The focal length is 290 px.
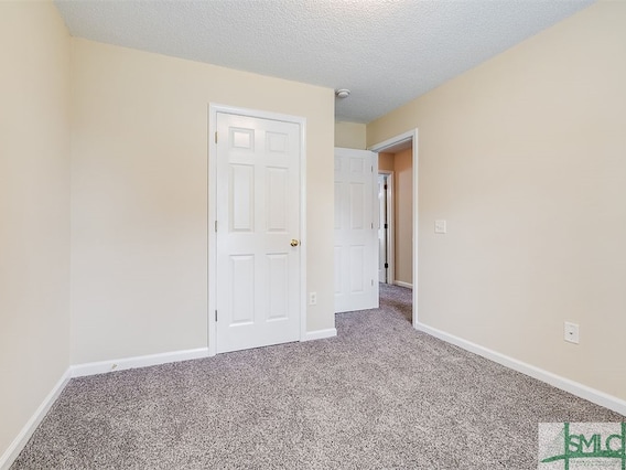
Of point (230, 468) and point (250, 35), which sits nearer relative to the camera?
point (230, 468)

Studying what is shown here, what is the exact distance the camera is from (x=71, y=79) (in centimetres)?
194

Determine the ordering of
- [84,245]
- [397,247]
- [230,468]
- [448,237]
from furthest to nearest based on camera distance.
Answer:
[397,247] > [448,237] > [84,245] > [230,468]

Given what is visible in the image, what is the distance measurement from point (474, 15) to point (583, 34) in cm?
65

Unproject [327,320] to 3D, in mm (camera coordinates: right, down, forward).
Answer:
(135, 819, 2822)

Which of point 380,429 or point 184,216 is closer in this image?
point 380,429

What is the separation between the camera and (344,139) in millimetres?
3804

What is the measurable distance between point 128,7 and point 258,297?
217 cm

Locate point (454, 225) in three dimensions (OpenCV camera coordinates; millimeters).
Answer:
(1263, -86, 2698)

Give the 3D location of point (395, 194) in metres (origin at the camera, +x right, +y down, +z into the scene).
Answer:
(1.45, -0.72, 5.31)

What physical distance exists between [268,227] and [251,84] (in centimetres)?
124

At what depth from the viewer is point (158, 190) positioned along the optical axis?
216 cm

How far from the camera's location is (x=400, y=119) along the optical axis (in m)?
3.28

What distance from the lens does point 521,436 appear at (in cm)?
147

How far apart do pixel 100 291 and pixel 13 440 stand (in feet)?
3.11

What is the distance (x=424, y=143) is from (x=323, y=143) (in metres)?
1.03

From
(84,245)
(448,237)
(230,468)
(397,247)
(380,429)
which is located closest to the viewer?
(230,468)

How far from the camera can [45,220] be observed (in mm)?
1566

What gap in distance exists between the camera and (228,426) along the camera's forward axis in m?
1.49

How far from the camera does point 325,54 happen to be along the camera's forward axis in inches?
88.1

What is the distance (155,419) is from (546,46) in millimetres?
3311

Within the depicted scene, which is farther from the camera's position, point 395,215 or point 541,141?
point 395,215

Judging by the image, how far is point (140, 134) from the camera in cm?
211
